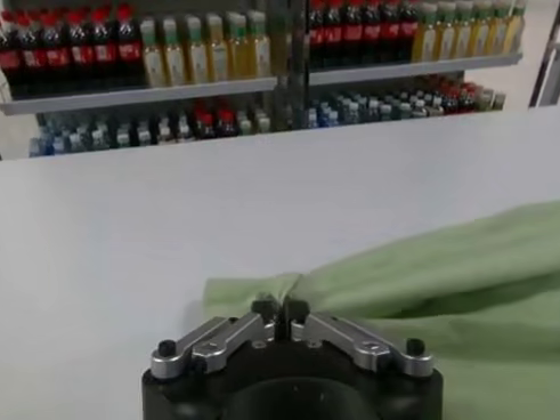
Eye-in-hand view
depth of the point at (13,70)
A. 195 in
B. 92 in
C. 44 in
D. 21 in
C
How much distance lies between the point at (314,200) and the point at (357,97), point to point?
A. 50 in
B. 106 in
A
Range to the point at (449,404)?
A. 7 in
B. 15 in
A
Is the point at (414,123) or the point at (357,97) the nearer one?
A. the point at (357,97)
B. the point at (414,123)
B
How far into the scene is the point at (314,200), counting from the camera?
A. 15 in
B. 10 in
A
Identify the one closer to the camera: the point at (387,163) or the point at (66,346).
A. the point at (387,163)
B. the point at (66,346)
B
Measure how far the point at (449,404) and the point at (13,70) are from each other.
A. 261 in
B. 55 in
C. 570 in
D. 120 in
B
